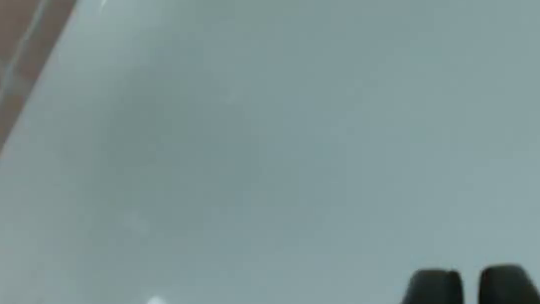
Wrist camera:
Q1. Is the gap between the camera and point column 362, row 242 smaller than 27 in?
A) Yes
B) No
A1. A) Yes

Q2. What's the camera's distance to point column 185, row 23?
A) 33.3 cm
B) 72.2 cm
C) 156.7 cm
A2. A) 33.3 cm

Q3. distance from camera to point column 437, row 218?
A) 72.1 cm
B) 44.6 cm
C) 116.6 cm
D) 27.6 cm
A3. D) 27.6 cm

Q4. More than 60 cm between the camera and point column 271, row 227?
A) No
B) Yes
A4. A) No

